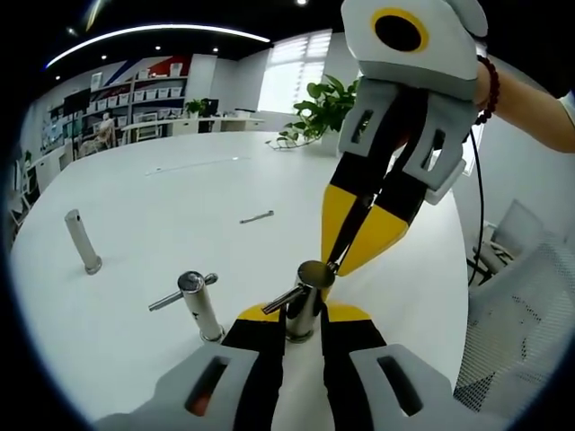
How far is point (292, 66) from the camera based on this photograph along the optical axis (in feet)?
9.11

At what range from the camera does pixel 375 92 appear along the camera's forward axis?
90 millimetres

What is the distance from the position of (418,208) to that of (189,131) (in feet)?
9.86

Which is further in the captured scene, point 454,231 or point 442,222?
point 442,222

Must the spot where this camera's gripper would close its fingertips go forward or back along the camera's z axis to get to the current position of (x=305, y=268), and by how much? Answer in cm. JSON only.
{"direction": "back", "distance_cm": 1.9}

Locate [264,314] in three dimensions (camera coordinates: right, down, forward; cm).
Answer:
(-1.8, 4.8, 8.6)

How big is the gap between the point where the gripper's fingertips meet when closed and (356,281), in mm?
83

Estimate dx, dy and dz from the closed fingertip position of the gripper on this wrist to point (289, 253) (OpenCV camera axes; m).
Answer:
(-0.014, -0.022, 0.084)

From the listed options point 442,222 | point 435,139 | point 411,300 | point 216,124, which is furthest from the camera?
point 216,124

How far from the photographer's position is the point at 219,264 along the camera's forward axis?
0.543ft

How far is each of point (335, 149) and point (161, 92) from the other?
4.99 m

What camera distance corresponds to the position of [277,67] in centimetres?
302.8

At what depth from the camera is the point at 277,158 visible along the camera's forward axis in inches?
21.53

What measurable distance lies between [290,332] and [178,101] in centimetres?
541.2

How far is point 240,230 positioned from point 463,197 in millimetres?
2345

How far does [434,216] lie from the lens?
40.2 centimetres

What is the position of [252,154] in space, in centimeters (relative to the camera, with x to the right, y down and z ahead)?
(-14.7, -19.8, 54.5)

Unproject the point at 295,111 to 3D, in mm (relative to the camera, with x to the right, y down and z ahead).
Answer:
(-89, -1941, 3032)

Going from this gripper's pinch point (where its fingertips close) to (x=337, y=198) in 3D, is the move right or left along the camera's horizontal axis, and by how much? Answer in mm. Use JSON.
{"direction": "right", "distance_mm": 18}

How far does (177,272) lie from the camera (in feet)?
0.47

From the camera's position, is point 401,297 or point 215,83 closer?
point 401,297

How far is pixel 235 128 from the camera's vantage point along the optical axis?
303.8 cm

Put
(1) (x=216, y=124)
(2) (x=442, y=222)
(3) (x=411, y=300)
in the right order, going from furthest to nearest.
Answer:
(1) (x=216, y=124) → (2) (x=442, y=222) → (3) (x=411, y=300)

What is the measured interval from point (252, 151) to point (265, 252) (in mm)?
491

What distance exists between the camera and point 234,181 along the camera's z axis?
0.34 meters

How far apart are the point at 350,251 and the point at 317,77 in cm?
339.1

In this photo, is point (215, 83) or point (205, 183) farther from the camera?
point (215, 83)
